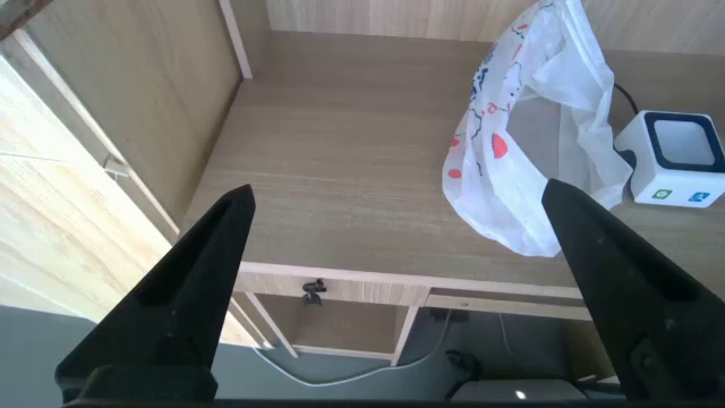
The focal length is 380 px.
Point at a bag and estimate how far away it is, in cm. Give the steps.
Pixel: (545, 74)
Endpoints: (470, 100), (612, 148)
Apparent span = sqrt((612 - 470)^2 + (148 - 100)^2) = 150 px
Real span: about 19.4 cm
Distance from the camera = focal length * real span / apparent span = 380 * 19.4 / 150 = 49.1 cm
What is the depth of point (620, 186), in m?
0.409
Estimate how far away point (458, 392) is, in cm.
99.2
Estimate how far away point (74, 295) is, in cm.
79.5
